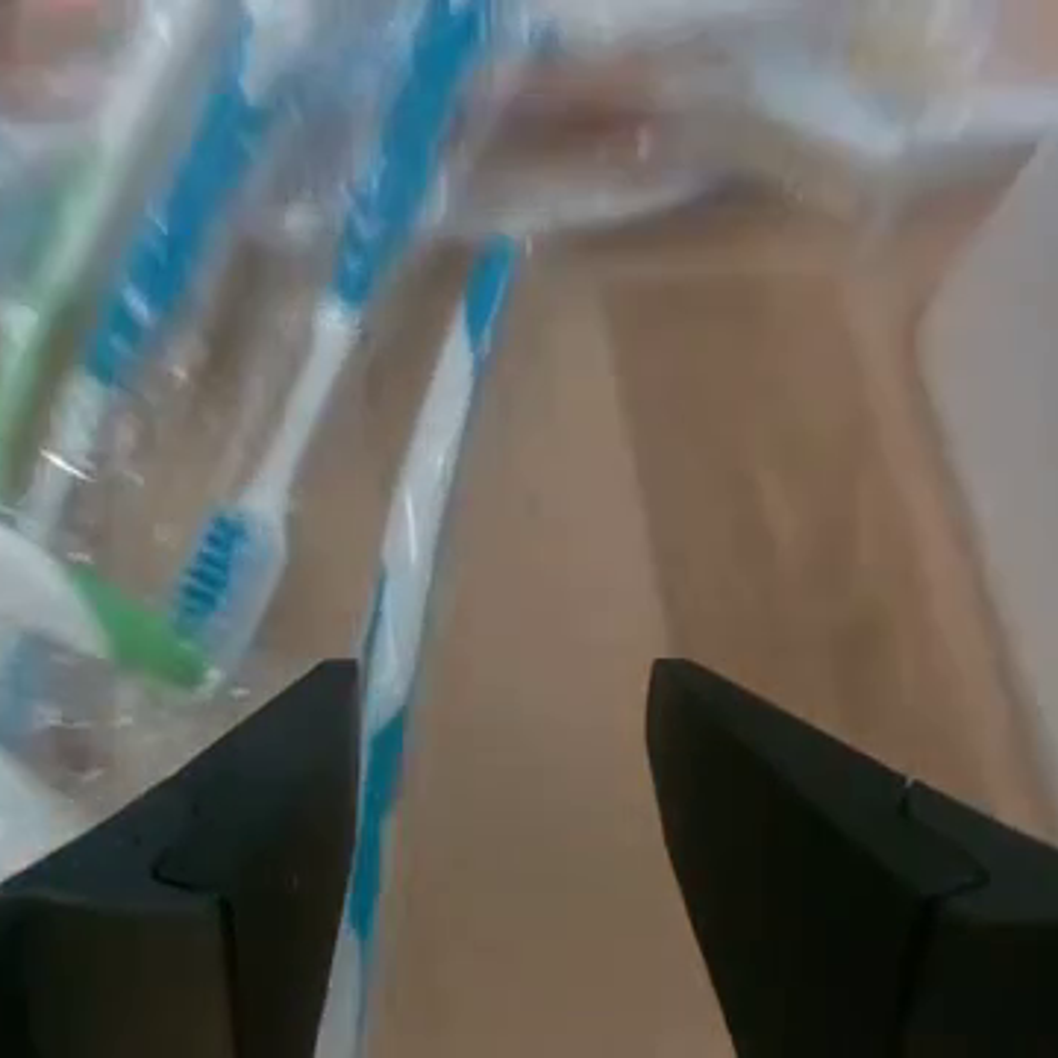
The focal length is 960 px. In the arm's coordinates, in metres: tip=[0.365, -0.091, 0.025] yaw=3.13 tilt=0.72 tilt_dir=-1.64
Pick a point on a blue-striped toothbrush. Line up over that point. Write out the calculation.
Blue-striped toothbrush: at (412, 592)
Where the gripper would land: (488, 753)
Gap right in the picture ~ -0.011 m
Gap up in the picture ~ 0.025 m
Picture right, in the arm's axes = (cos(yaw), sin(yaw)) = (cos(3.13), sin(3.13)) = (-1.000, 0.012)
Picture up, in the arm's axes = (-sin(yaw), cos(yaw)) = (-0.012, -1.000)
Move = gap right * picture right + gap up * picture up = -0.011 * (-1.000, 0.012) + 0.025 * (-0.012, -1.000) = (0.011, -0.025) m
Target = tip + move = (0.365, -0.091) + (0.011, -0.025) = (0.376, -0.116) m
Distance to move = sqrt(0.011**2 + (-0.025)**2) = 0.027 m
Lined up before moving (within 0.02 m)? 0.027 >= 0.02, so no
